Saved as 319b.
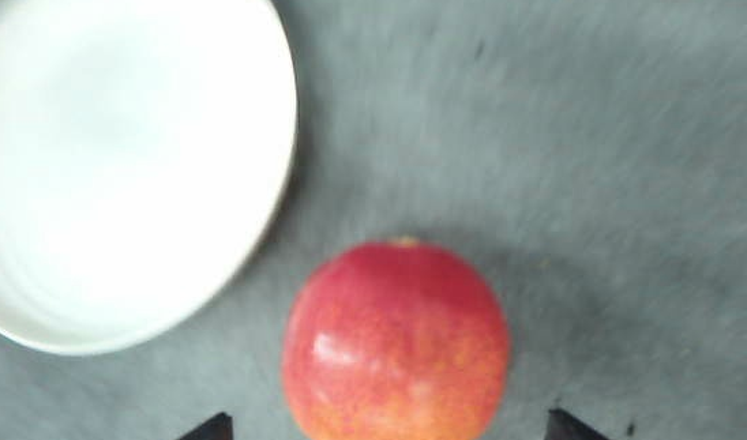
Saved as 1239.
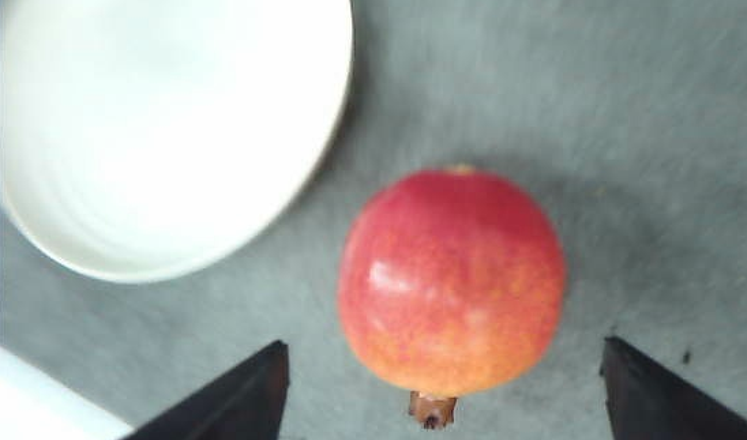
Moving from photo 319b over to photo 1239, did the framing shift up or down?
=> down
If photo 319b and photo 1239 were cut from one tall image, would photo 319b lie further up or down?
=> up
